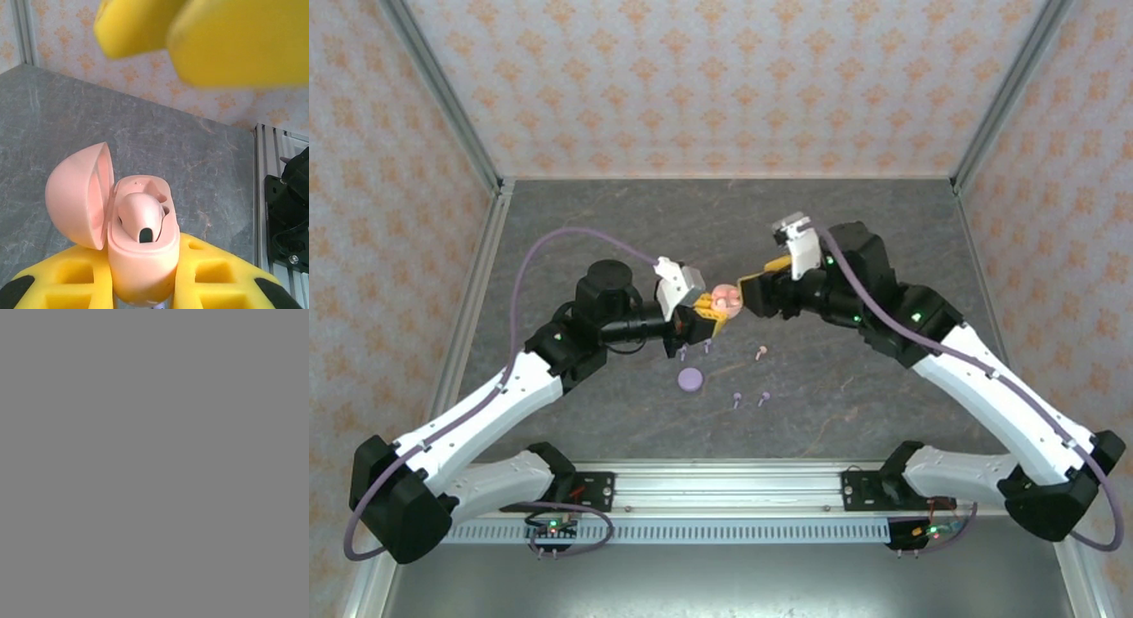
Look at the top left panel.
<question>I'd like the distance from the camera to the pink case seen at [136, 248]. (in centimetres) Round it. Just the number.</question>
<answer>6</answer>
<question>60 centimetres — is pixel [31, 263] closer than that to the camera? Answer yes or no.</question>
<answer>Yes</answer>
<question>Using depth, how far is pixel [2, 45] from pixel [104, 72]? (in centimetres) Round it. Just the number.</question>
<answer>29</answer>
